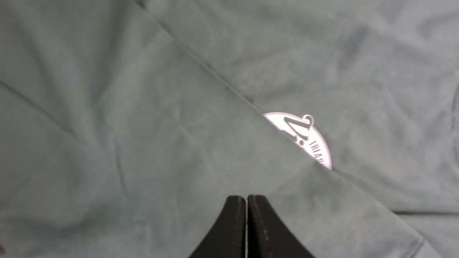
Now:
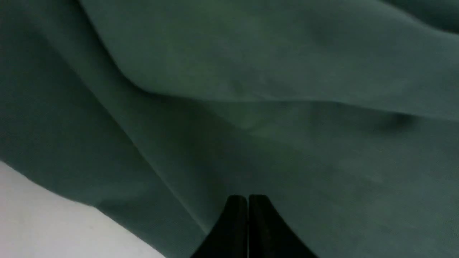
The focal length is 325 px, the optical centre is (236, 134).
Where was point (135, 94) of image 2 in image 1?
out of view
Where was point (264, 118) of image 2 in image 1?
out of view
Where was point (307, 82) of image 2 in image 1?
out of view
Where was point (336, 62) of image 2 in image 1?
out of view
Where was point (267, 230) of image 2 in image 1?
on the gripper
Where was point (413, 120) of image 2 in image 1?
out of view
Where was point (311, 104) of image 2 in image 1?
out of view
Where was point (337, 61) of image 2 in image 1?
out of view
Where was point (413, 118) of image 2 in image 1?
out of view
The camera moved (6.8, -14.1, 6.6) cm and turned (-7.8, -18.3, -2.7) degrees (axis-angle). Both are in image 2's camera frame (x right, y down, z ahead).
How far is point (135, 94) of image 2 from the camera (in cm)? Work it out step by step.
In image 1: out of view, so can't triangulate
Depth ~ 17.2 cm
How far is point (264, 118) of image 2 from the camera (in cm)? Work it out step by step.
In image 1: out of view, so can't triangulate
Depth ~ 15.9 cm
